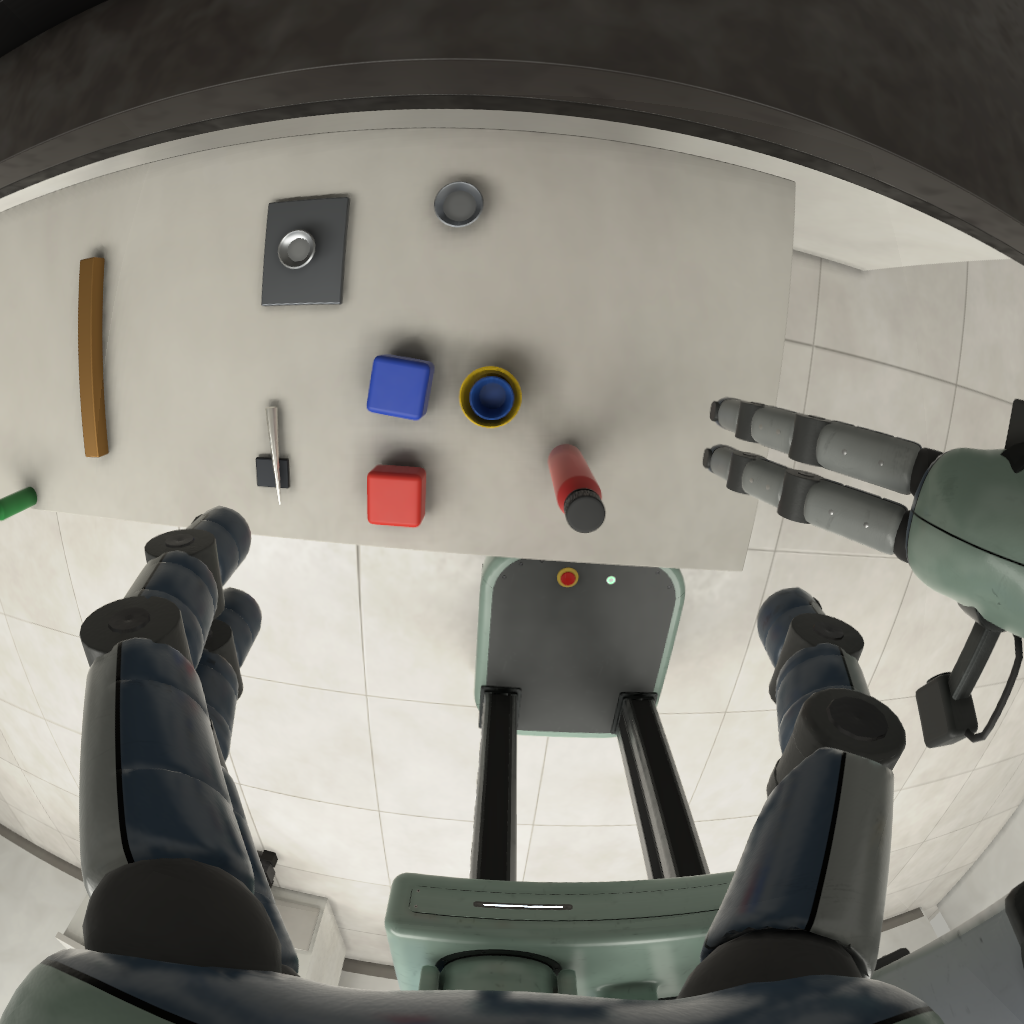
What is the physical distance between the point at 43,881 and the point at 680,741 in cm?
433.6

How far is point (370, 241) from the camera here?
1.364 ft

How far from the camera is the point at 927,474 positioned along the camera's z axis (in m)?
0.135

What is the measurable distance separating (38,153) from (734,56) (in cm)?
59.4

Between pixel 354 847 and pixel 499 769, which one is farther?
pixel 354 847

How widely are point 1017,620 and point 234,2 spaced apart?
1.863 feet

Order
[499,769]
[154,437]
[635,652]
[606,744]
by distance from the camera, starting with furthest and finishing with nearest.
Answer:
1. [606,744]
2. [635,652]
3. [499,769]
4. [154,437]

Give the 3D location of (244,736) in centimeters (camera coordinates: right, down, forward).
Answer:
(-99.6, 83.6, 168.4)

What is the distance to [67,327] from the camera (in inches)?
16.88

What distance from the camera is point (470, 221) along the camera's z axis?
39.6 cm

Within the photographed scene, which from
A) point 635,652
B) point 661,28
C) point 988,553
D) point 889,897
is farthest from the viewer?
point 889,897

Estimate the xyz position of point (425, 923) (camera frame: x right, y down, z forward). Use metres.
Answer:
(-0.091, 0.433, 0.437)

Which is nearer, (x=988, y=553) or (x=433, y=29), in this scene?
(x=988, y=553)

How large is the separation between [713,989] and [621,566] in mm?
1146

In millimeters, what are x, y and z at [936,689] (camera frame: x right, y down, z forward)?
(157, 66, 145)

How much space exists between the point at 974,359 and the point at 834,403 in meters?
0.630

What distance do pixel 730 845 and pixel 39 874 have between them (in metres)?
4.512

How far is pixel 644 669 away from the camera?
1.247 m

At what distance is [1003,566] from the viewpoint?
0.339 ft

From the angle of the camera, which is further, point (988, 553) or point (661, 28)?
point (661, 28)

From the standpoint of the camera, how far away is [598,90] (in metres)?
0.291

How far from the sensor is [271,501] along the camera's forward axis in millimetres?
494

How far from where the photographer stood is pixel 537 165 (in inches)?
15.49
